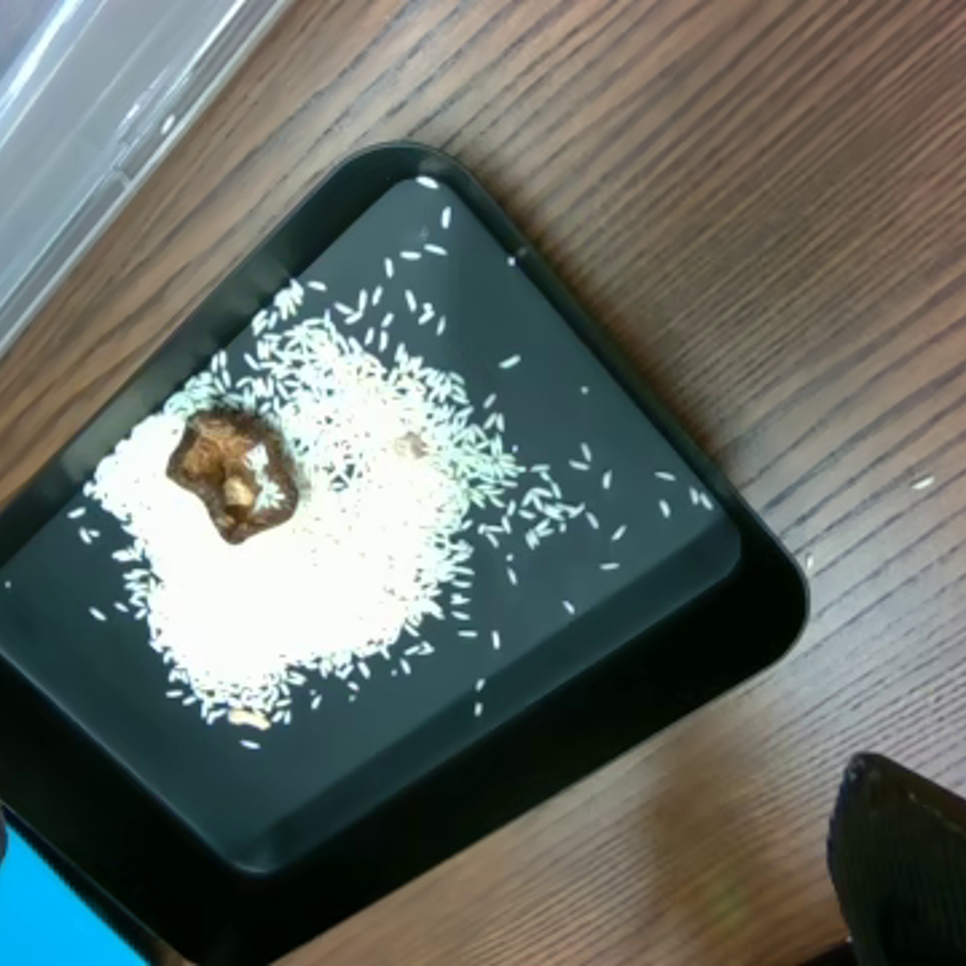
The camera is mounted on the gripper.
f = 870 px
Along the tool axis, the black tray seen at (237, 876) sits beyond the tool tip by 18.8 cm.
For pointing at the black tray, the required shift in the wrist image is down.
Measured against the claw, the black tray lies left.
